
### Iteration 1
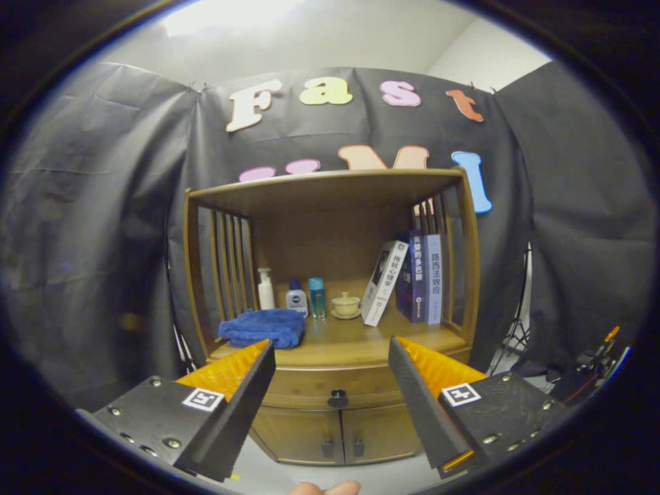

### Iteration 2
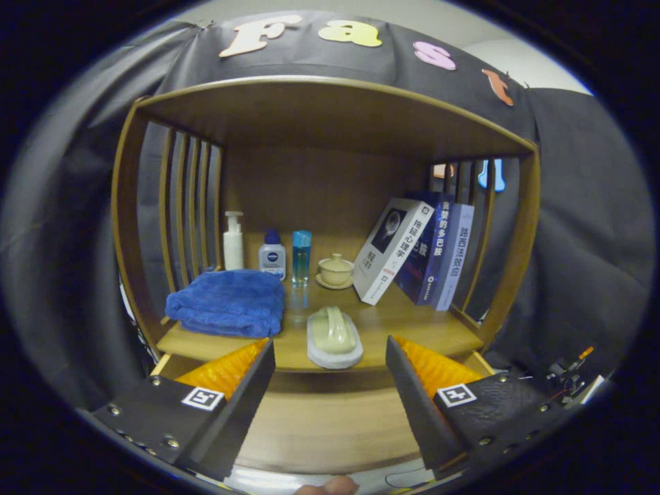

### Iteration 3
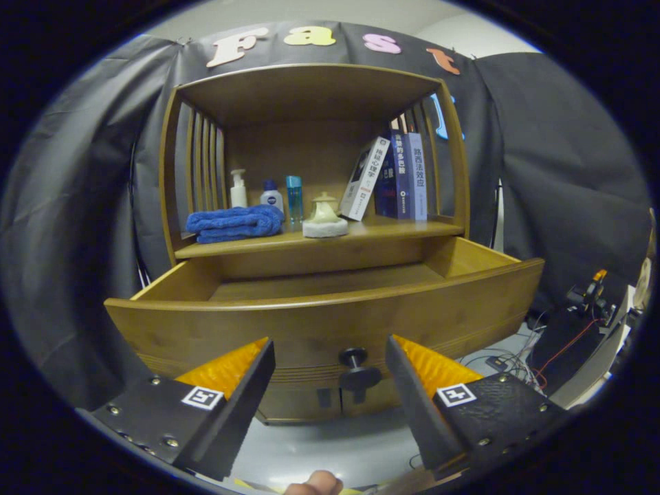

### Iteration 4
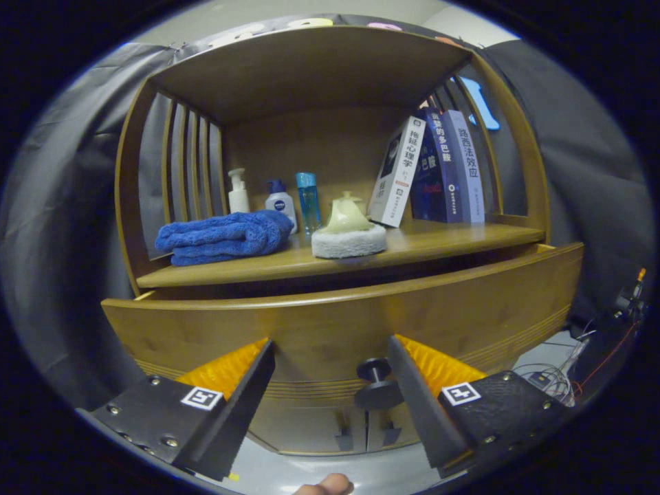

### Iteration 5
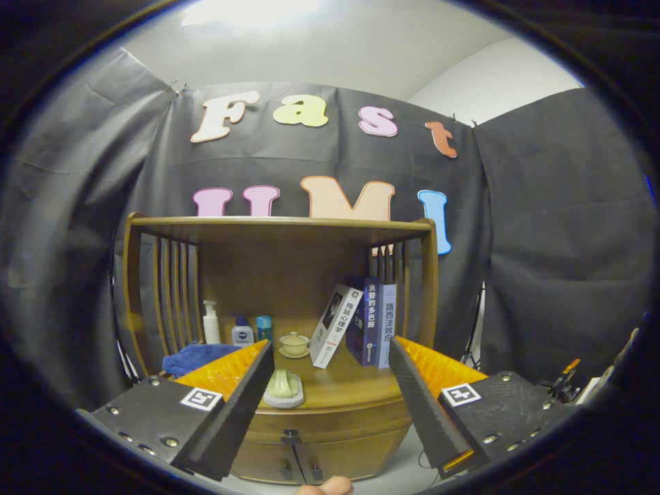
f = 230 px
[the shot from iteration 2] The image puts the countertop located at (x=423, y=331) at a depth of thirteen inches.
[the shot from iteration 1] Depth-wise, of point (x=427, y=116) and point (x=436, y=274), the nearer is point (x=436, y=274).
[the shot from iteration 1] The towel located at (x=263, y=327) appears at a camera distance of seventeen inches.
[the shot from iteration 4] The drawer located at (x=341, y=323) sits five inches from the camera.
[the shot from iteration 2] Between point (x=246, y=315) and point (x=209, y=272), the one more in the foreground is point (x=246, y=315).
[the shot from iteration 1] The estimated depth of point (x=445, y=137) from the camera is thirty-one inches.
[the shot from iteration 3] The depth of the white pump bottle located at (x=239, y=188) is twenty-two inches.
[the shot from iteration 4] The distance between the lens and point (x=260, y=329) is five inches.
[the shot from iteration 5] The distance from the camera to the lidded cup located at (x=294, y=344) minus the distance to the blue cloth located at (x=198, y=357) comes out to six inches.
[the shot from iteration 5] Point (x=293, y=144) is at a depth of thirty inches.
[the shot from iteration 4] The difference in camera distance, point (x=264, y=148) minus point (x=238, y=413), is seventeen inches.
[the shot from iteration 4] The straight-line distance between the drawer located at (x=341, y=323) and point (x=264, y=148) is twenty-one inches.
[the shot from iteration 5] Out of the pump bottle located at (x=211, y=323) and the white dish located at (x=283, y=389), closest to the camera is the white dish.
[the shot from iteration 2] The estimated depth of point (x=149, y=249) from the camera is twenty-one inches.
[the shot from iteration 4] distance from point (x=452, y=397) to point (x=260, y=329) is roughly five inches
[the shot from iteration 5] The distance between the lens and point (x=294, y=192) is thirty inches.
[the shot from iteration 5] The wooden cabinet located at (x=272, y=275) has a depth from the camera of twenty-six inches.
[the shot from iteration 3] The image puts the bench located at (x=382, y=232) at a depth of fifteen inches.
